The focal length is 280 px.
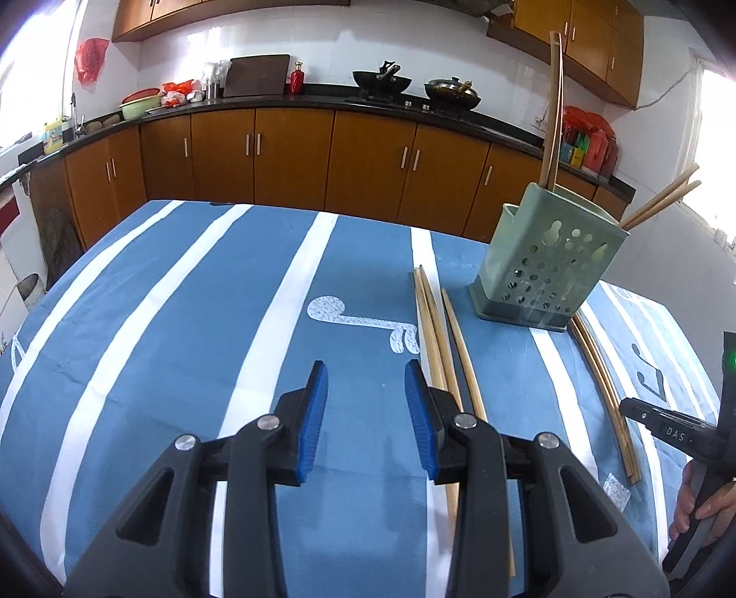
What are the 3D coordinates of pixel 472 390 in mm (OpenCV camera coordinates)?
(79, 69, 196)

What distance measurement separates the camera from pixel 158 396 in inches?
5.88

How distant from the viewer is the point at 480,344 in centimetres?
24.0

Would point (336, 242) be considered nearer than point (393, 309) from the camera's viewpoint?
No

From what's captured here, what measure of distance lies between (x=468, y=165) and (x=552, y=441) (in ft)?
4.619

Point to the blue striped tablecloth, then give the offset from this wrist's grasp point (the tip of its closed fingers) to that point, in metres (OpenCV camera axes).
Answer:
(184, 322), offset (-0.153, -0.016, 0.072)

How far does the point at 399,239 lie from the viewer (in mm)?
358

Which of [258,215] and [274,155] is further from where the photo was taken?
[274,155]

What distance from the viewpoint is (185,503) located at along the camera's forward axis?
4.2 cm

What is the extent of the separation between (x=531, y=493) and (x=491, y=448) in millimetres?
19

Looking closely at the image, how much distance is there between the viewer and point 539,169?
1172 millimetres

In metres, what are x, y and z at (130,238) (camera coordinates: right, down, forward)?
(-0.317, -0.082, 0.274)

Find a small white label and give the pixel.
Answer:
(617, 490)

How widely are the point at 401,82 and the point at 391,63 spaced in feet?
0.394

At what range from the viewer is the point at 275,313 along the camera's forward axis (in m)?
0.230

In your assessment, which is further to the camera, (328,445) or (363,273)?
(363,273)

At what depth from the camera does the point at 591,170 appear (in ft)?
4.210

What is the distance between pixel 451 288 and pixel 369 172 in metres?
1.123

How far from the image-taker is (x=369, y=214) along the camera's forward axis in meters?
1.398

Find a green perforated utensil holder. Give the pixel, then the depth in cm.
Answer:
(548, 262), 21.8 cm
